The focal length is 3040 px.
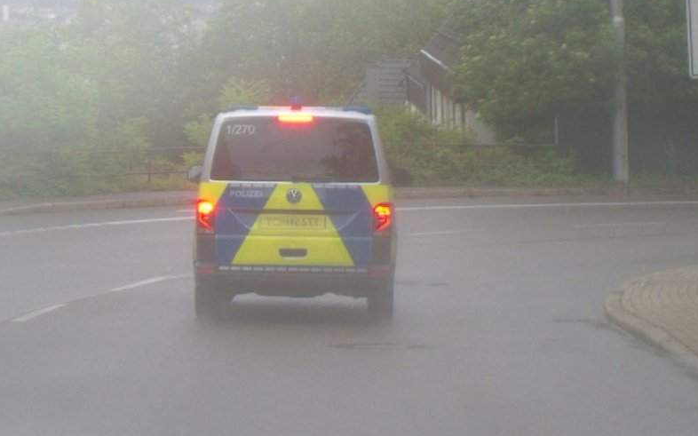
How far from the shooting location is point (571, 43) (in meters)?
68.7

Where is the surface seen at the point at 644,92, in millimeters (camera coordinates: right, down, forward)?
(6668, -2816, 69224)

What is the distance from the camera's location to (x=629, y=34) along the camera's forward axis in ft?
223

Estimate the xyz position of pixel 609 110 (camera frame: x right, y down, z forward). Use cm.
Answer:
(592, -242, 6938)

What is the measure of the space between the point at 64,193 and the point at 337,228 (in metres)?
25.7

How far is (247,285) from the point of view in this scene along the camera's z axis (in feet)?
88.9

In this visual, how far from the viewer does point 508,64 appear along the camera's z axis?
69460mm

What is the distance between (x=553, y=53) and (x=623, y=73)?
165cm

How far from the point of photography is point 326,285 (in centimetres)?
2703

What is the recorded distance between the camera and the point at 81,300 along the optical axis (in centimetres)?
2870

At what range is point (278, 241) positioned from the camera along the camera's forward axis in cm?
2679

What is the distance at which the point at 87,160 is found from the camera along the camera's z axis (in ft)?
181

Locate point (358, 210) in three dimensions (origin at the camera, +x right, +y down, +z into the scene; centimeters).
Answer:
(8, -7, 2699)

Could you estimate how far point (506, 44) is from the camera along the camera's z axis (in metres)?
69.5
